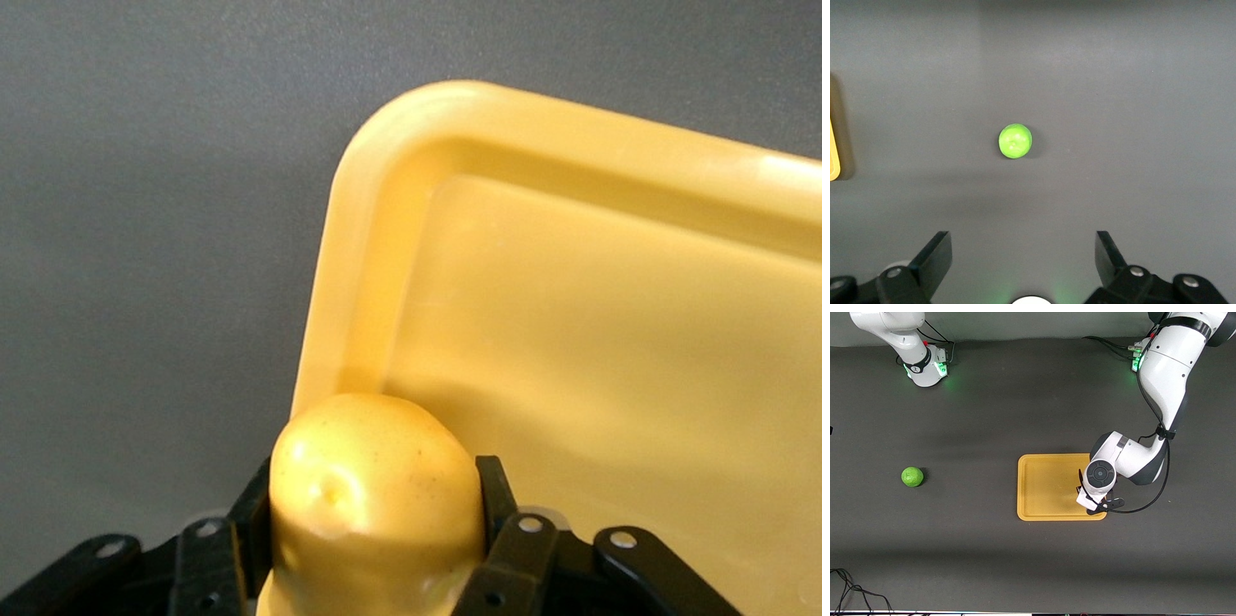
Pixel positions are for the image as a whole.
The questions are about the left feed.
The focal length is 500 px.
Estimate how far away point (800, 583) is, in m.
0.17
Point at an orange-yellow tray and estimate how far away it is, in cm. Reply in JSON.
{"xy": [617, 323], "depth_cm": 16.3}
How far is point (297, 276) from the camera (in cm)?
18.6
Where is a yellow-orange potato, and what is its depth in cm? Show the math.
Position in the image: (366, 469)
Endpoints: (271, 505), (482, 505)
Size in the image = 482 - 271 = 211 px
True size: about 5.6 cm
Distance = focal length * true size / size in the image = 500 * 5.6 / 211 = 13.3 cm
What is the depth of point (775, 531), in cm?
17.1
